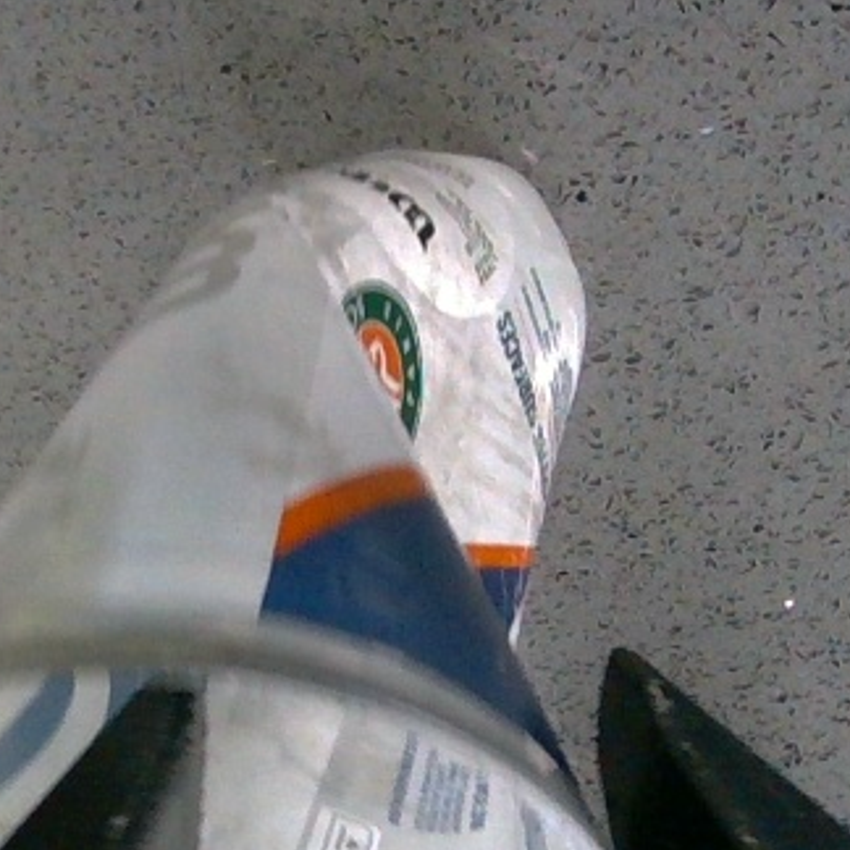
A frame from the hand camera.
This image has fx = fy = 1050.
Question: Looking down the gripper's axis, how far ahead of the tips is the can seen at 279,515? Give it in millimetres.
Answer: 7

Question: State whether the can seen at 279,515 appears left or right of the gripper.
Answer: left

